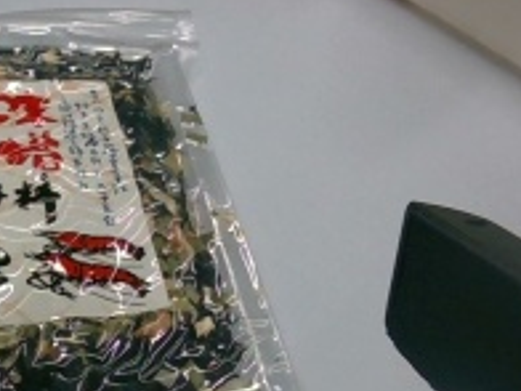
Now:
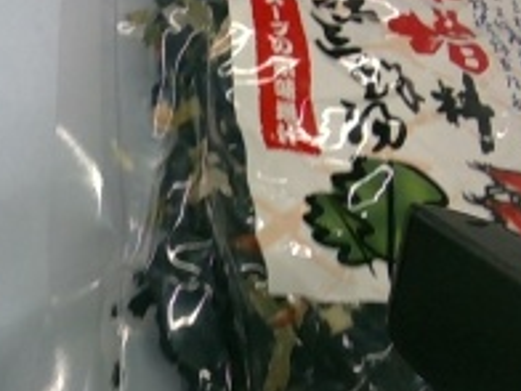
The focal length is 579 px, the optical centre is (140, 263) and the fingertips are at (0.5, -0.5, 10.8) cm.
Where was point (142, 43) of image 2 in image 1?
out of view
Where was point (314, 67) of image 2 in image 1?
out of view
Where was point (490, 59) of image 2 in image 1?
[65, 160]
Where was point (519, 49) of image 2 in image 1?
[92, 149]
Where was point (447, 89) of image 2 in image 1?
[28, 185]
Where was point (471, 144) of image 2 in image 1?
[38, 220]
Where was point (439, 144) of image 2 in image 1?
[11, 224]
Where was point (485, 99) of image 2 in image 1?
[55, 188]
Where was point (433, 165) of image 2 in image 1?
[2, 238]
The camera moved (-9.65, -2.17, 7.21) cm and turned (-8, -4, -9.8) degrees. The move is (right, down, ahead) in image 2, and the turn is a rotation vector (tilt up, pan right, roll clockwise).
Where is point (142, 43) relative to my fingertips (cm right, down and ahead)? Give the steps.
In image 1: out of view, so can't triangulate
Depth ≈ 13.2 cm
Right of the camera = (x - centre x) · depth / focal length = (142 - 140) · 13.2 / 579 = 0.0 cm
Down from the camera = (y - centre y) · depth / focal length = (43 - 263) · 13.2 / 579 = -5.0 cm
Offset = (right, down, depth) - fingertips = (0.0, -5.0, 13.2) - (0.5, -0.5, 10.8) = (-0.5, -4.5, 2.4) cm
If I closed now, would that point be between the fingertips? no
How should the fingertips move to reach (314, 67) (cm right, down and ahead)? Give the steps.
In image 1: out of view, so can't triangulate
Depth ≈ 13.7 cm
Right of the camera = (x - centre x) · depth / focal length = (314 - 140) · 13.7 / 579 = 4.1 cm
Down from the camera = (y - centre y) · depth / focal length = (67 - 263) · 13.7 / 579 = -4.6 cm
Offset = (right, down, depth) - fingertips = (4.1, -4.6, 13.7) - (0.5, -0.5, 10.8) = (3.6, -4.1, 2.9) cm
If I closed now, would that point be between the fingertips? no
